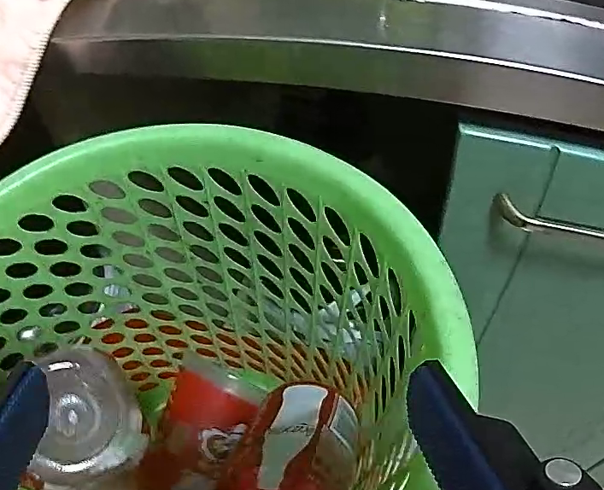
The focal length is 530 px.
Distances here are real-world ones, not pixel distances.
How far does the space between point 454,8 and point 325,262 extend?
0.172 metres

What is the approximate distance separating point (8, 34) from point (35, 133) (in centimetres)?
11.1

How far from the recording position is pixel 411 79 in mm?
272

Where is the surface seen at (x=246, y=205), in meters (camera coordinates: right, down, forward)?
(-0.030, -0.022, 0.287)

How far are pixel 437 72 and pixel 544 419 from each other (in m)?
0.434

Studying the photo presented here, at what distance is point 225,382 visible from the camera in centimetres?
35.4

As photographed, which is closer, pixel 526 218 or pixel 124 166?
pixel 124 166

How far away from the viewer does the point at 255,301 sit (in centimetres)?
34.6

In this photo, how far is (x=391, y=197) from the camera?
23.2 cm

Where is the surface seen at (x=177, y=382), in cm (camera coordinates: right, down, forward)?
(-8.5, 9.7, 35.0)

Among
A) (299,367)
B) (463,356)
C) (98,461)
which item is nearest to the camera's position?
(463,356)

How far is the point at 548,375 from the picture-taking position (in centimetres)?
45.4

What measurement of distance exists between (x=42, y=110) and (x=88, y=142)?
169 mm

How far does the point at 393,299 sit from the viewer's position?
23.2 cm

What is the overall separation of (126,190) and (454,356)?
0.657ft

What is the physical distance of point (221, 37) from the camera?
0.927 feet

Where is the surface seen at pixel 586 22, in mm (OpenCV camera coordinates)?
(184, -135, 274)

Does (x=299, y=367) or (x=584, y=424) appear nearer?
(x=299, y=367)

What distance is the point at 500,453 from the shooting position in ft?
0.274

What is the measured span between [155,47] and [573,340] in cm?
39.9

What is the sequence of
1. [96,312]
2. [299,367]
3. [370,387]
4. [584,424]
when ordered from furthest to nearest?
[584,424]
[299,367]
[96,312]
[370,387]

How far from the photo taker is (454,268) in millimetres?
379
